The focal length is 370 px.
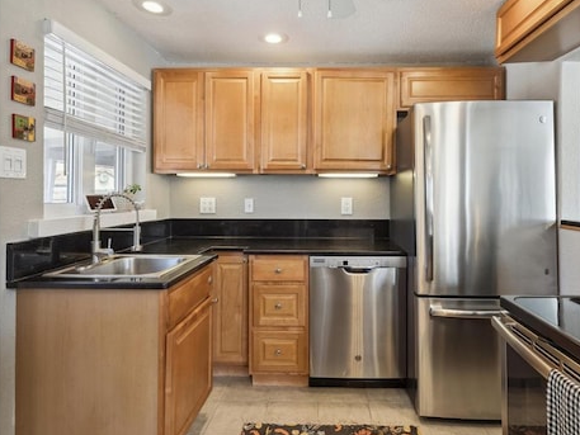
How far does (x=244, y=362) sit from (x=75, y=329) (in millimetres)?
1274

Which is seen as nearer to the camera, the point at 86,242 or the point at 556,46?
the point at 556,46

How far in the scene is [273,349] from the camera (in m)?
2.53

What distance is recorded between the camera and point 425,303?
2094mm

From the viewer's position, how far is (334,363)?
97.2 inches

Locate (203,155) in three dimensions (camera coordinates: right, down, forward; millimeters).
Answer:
(-629, -464, 2801)

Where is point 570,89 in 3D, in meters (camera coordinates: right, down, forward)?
(1.56, -0.71, 1.93)

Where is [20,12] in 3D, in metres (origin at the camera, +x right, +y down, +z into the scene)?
(-1.11, -0.86, 1.61)

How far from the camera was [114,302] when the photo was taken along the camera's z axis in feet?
5.25

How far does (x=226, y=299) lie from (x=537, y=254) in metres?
1.94

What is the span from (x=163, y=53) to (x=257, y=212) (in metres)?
1.42

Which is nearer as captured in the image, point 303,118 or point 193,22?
point 193,22

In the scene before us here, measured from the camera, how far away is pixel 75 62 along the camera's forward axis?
199 cm

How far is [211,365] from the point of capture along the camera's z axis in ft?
7.41

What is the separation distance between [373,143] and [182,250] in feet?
4.96

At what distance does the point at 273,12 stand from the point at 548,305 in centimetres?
199

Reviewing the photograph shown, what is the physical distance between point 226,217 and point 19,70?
68.9 inches

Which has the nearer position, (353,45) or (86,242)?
(86,242)

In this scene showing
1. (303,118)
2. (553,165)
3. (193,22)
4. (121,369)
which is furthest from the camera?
(303,118)

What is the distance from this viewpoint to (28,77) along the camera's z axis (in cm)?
166

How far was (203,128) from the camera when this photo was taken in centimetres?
280

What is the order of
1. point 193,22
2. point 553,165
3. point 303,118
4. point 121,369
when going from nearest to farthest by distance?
point 121,369, point 553,165, point 193,22, point 303,118

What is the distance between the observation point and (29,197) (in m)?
1.69
